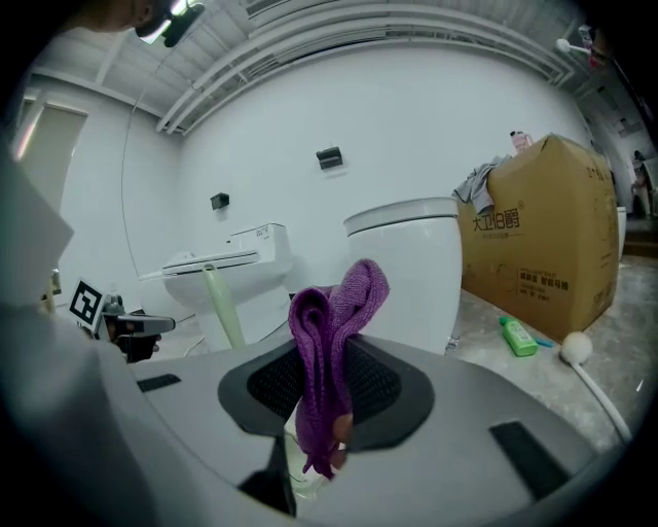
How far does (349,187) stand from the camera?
1034 mm

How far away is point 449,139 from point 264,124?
1598mm

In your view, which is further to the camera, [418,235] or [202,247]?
[202,247]

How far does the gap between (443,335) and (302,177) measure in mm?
1243

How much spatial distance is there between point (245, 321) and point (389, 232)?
0.72 m

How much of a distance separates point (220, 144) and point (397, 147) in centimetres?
179.6

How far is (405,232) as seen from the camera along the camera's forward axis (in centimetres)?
29.3

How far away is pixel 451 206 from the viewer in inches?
11.28

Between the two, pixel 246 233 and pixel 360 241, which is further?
pixel 246 233

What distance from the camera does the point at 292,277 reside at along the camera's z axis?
3.918 ft

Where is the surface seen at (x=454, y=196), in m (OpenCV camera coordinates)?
(0.803, -0.412, 0.813)

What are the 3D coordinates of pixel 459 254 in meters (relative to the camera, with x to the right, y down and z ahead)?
(0.302, -0.010, 0.307)

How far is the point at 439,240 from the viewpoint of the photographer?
28.3 cm

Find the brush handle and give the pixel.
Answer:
(221, 307)

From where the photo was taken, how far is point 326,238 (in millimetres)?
1106

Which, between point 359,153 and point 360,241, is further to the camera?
point 359,153

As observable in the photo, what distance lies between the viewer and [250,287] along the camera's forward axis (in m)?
0.68

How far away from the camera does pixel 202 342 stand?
0.67 metres
